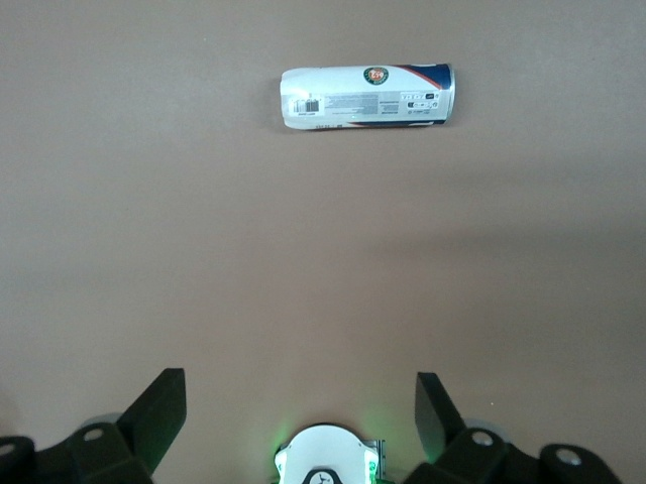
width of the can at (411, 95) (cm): 7.1
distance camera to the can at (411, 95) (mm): 467
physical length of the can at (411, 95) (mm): 208
